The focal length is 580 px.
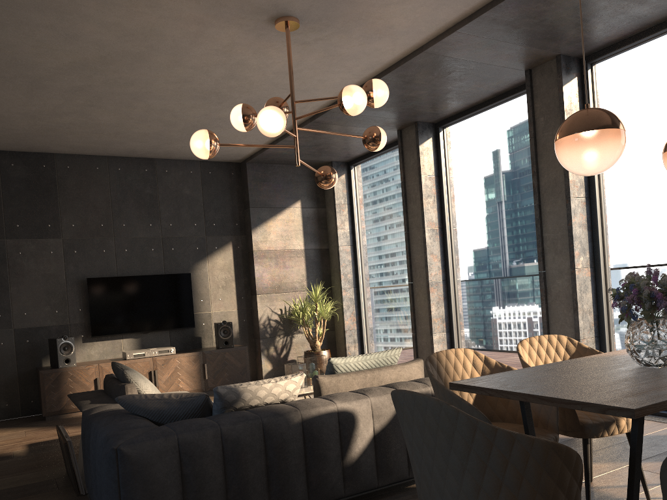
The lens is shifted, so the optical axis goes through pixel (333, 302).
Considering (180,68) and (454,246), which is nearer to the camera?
(180,68)

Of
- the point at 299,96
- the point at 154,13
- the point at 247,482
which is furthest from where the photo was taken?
the point at 299,96

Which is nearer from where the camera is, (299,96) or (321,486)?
(321,486)

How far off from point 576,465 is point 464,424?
39cm

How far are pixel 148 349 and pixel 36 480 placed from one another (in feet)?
10.0

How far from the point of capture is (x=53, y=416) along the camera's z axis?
630 cm

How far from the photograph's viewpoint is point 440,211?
21.7ft

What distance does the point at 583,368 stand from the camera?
237cm

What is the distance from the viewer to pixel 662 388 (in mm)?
1847

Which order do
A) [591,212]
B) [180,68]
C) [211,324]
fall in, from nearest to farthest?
[180,68]
[591,212]
[211,324]

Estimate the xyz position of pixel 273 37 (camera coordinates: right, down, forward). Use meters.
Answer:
(-0.44, -1.95, 4.22)

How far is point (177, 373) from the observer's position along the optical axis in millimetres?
6964

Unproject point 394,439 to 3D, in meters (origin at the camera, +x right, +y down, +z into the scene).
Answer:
(0.33, 0.75, 3.15)

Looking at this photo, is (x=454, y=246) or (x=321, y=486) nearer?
(x=321, y=486)

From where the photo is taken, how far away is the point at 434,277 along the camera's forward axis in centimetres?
654

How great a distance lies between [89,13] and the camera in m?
3.69

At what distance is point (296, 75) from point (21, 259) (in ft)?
12.9

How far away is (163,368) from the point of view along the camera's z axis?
6886 millimetres

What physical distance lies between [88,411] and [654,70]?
4.73 meters

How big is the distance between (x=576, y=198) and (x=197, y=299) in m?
4.83

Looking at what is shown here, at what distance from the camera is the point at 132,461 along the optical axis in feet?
8.09

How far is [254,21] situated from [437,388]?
288cm

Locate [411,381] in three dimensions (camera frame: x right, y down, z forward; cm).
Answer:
(46, 47, 340)
